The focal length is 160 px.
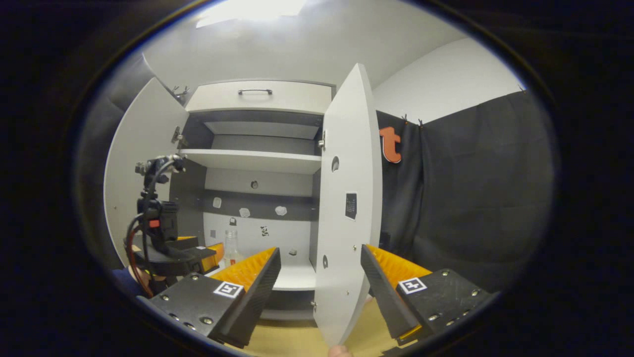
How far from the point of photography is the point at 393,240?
88.4 centimetres

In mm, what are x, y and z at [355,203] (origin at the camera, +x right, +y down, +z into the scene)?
(52, 33, 213)

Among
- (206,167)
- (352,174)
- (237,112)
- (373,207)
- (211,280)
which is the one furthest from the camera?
(206,167)

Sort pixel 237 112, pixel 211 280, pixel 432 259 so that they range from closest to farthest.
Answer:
pixel 211 280 < pixel 237 112 < pixel 432 259

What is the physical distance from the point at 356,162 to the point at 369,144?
0.043 metres

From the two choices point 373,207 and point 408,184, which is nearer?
point 373,207

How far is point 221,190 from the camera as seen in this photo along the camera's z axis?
23.40 inches

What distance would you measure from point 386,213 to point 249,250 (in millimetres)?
790

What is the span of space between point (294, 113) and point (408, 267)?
19.19 inches

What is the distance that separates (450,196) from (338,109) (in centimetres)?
89.6

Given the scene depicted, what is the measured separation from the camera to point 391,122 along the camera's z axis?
3.232 feet

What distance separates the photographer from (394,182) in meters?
0.921

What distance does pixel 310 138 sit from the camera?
2.222 feet

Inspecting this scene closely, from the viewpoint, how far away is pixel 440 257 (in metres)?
0.666

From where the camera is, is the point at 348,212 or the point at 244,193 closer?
the point at 348,212

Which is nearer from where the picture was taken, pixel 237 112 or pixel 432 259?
pixel 237 112

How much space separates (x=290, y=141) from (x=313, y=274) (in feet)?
2.131

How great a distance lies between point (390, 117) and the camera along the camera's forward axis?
3.268 ft

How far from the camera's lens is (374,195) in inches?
6.82

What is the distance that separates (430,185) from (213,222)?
125.8cm

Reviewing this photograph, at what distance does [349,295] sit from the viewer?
18.4 centimetres

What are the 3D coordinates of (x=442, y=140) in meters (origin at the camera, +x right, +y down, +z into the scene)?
(0.848, -0.325, 0.814)

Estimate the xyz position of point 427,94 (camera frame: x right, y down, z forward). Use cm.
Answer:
(105.0, -95.1, 104.8)
